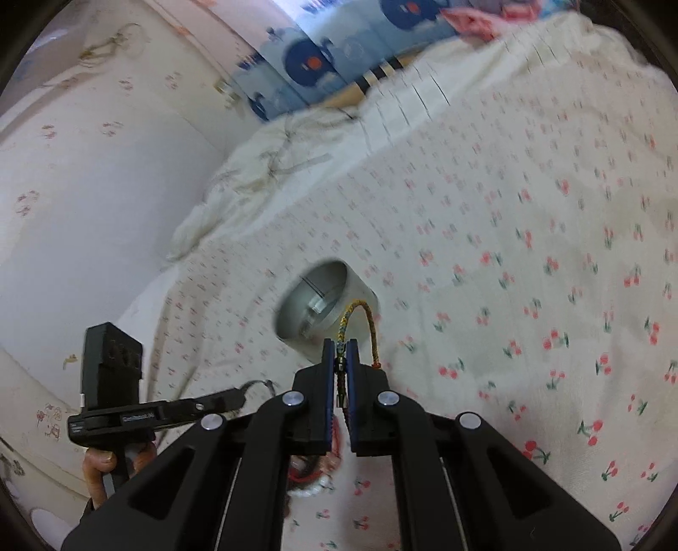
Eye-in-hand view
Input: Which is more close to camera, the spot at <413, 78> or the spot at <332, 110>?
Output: The spot at <413, 78> is in front.
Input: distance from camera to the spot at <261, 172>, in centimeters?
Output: Close to 81.9 cm.
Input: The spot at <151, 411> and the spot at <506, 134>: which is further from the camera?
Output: I'd go with the spot at <506, 134>.
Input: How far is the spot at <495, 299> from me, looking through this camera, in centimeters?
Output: Estimated at 16.3 cm.
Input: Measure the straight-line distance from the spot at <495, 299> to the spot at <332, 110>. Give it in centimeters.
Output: Roughly 92.8 cm.
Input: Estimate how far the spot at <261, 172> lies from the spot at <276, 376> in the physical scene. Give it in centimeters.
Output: Roughly 76.0 cm in a straight line.
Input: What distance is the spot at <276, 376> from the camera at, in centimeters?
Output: 27.8 cm or so.
